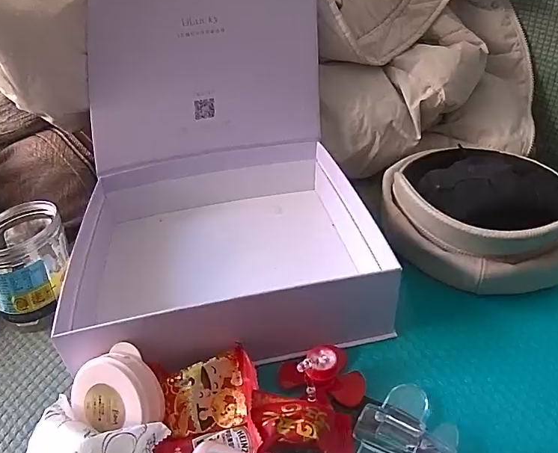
Prompt: Measure the straight-line distance from the surface at column 323, row 107 to the surface at column 400, row 428. Report lengths in millimetres. A rough figure will do. Use a full sentence.
Response: A string stretched from the surface at column 323, row 107 to the surface at column 400, row 428 would measure 335 millimetres.

Prompt: Which is closer to where the photo was taken from, the surface at column 170, row 16 or the surface at column 380, row 297? Use a full sentence.
Response: Looking at the surface at column 170, row 16 and the surface at column 380, row 297, the camera sits closer to the surface at column 380, row 297.

Prompt: For the surface at column 400, row 428 and the surface at column 323, row 107, whose distance to the camera is larger? Use a full sentence.
Response: When the surface at column 400, row 428 and the surface at column 323, row 107 are compared by camera distance, the farther is the surface at column 323, row 107.

